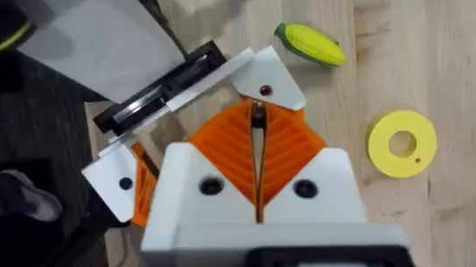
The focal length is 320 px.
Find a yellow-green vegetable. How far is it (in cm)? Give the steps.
Location: (307, 42)
Edge pixels: (276, 27), (343, 60)
Size in pixels = √((343 - 276)² + (60 - 27)²) = 75 px
True size ≈ 9.1 cm
Depth = focal length × true size / size in pixels = 320 × 9.1 / 75 = 38.8 cm
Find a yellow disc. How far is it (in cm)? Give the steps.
Location: (400, 165)
Edge pixels: (367, 144), (436, 144)
Size in pixels = 436 - 367 = 69 px
True size ≈ 9.0 cm
Depth = focal length × true size / size in pixels = 320 × 9.0 / 69 = 41.7 cm
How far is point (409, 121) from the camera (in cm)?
41.2
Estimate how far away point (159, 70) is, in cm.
21.5
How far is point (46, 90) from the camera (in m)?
1.29
